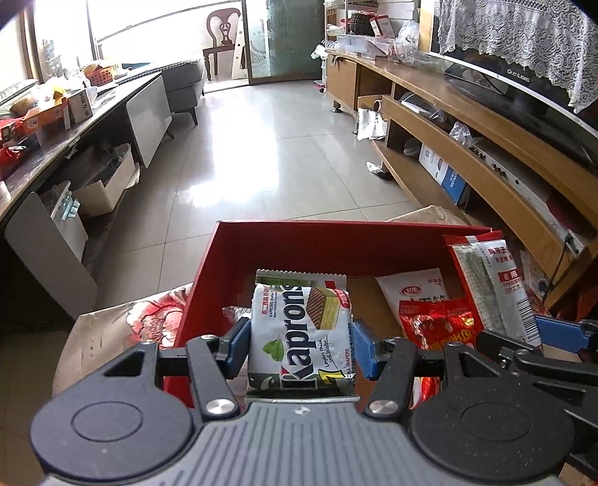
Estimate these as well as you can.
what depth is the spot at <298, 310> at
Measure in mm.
145 mm
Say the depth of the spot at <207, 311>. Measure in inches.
8.4 in
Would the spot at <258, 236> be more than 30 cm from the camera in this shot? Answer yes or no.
No
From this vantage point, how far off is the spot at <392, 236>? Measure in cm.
24.9 cm
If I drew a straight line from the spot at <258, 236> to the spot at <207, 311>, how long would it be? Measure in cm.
8.4 cm
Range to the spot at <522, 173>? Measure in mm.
369 mm
